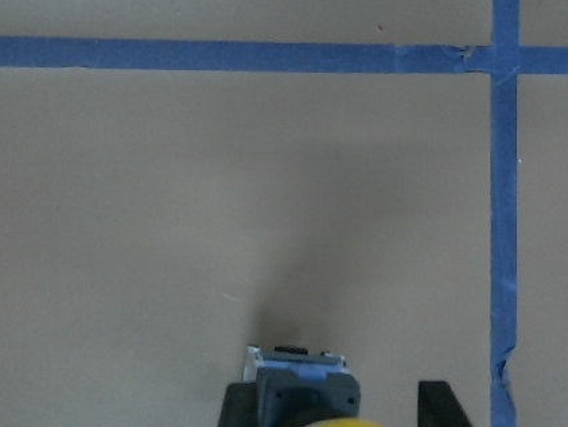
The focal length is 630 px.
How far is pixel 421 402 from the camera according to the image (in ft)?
0.505

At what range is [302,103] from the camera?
0.217 metres

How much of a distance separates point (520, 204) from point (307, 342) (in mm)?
92

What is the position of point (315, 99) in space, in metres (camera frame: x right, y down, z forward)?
(0.011, -0.040, 0.217)

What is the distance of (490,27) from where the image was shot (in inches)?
8.70

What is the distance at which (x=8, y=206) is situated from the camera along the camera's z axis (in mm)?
210

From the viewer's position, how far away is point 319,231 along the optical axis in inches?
8.67

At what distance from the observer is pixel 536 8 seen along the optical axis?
222 millimetres

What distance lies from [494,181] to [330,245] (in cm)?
6.4

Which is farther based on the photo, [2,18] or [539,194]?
[539,194]

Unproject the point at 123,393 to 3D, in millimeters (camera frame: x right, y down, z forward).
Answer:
(-55, 62, 217)

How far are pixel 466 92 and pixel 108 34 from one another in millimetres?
126

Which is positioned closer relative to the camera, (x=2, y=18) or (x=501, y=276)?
(x=2, y=18)

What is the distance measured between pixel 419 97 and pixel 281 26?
5.4 centimetres

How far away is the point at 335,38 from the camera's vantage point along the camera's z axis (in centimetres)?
21.6

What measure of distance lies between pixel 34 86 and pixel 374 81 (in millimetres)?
116

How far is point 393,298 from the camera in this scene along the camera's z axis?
0.735 feet

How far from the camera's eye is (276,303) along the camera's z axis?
0.723 feet

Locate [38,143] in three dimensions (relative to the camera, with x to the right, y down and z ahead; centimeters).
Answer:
(-8.2, -2.3, 21.0)

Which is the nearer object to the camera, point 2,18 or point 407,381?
point 2,18
